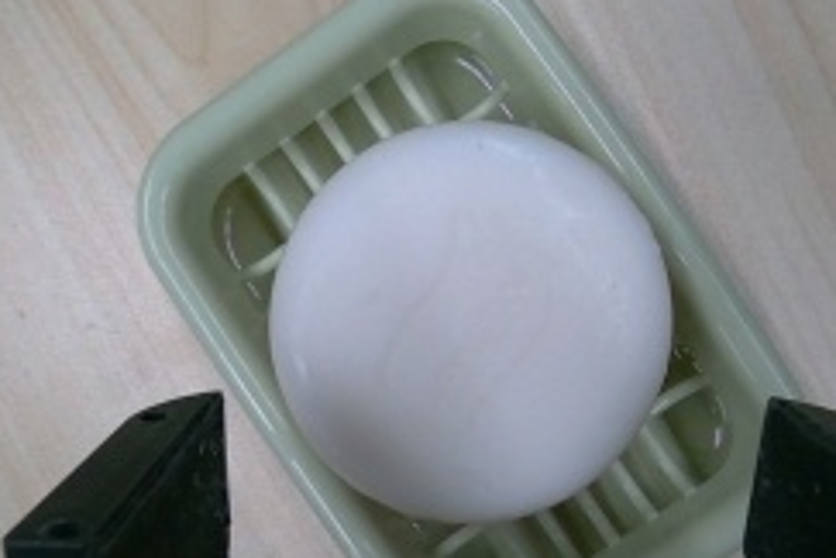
[request] Which side of the image centre has room free of the pale green tray at x=651, y=525, right or left?
[reply] left
[request] Stitching this image onto the right end of a panorama, would the pale green tray at x=651, y=525 sit nearer the stitch line than the far edge?
[reply] no
